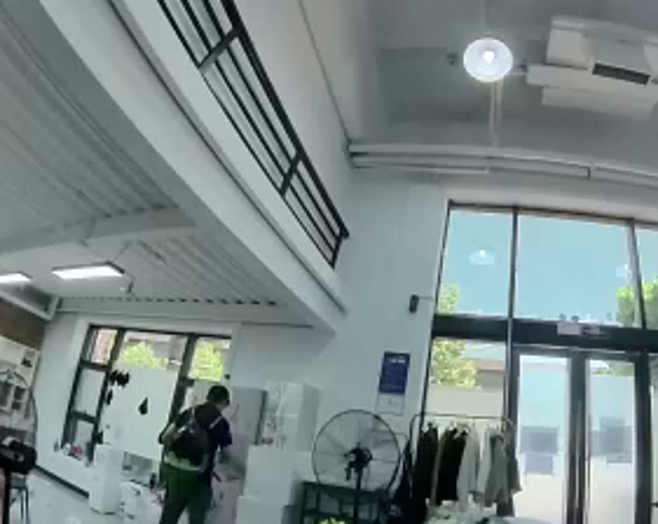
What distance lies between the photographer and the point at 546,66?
3.32m

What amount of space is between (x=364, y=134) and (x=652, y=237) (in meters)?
4.25

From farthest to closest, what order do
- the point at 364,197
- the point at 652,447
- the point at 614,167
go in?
the point at 364,197
the point at 614,167
the point at 652,447

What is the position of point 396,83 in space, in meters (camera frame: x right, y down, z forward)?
(0.793, -2.570, 4.998)

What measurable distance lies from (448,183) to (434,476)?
147.15 inches

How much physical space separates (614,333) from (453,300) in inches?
80.30

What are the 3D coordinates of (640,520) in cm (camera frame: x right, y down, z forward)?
(299.3, 263.7, 195.1)

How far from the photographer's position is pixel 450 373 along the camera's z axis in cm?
364.5

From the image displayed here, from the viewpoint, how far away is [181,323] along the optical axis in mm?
5247

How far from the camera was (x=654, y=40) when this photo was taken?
2502 mm

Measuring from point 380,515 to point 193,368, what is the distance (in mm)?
3256

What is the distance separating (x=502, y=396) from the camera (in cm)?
328.4

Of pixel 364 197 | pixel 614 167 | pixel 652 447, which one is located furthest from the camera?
pixel 364 197

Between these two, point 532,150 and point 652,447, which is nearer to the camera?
point 652,447

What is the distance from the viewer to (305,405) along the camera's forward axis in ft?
11.71

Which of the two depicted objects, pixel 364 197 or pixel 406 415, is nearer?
pixel 406 415

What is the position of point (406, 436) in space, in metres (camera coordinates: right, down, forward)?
(0.681, 1.744, 3.231)

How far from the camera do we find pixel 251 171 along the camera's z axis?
2611mm

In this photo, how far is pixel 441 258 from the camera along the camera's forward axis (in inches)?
169.01

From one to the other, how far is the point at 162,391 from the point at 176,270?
195.0cm

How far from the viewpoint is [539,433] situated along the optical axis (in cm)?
293.0

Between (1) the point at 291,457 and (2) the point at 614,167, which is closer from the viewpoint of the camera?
(1) the point at 291,457

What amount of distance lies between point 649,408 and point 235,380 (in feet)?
16.32
